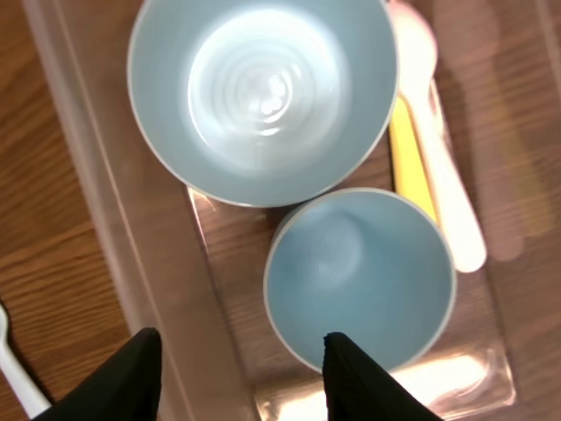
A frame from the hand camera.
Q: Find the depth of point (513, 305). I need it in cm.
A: 24.2cm
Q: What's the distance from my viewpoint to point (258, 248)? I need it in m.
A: 0.239m
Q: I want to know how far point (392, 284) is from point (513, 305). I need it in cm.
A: 9.9cm
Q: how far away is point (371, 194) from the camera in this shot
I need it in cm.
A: 17.2cm
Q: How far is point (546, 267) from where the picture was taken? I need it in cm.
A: 24.0cm
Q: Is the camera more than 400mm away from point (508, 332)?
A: nope
